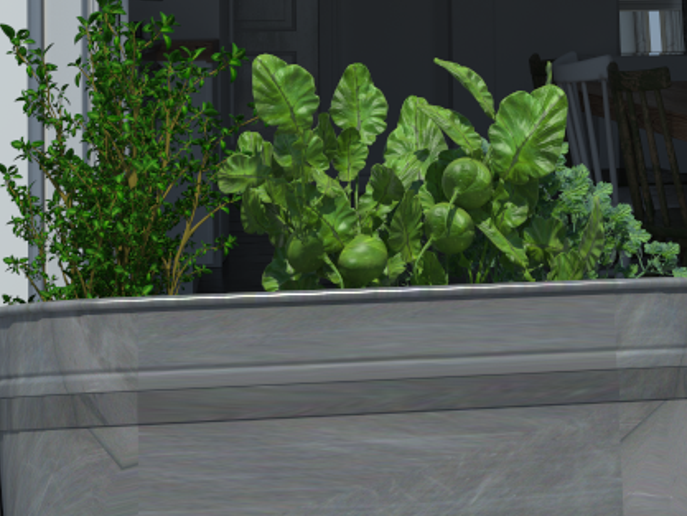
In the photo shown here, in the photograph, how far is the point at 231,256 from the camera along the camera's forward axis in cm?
599

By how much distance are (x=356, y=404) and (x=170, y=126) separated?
0.22 meters

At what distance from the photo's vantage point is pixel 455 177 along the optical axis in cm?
94

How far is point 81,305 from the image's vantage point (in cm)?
88

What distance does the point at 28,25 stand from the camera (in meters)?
1.92

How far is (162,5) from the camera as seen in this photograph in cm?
557

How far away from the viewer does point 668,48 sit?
7.93m

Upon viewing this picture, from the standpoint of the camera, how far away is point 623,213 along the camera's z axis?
98 cm

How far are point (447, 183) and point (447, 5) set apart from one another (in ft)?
23.2

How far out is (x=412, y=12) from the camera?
25.8 ft

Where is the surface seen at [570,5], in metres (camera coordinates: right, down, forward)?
(1.26, -1.38, 7.91)

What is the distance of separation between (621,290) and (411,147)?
0.20 m

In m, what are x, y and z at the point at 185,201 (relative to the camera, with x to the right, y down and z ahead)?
(-0.10, -0.04, 0.98)

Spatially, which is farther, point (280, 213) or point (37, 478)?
point (280, 213)

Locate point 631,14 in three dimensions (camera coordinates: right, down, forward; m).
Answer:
(1.60, -1.33, 7.90)

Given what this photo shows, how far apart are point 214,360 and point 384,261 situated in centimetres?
13

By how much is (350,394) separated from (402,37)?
7.11 meters

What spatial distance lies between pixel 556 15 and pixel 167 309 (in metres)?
7.27

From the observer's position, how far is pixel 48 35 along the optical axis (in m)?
2.02
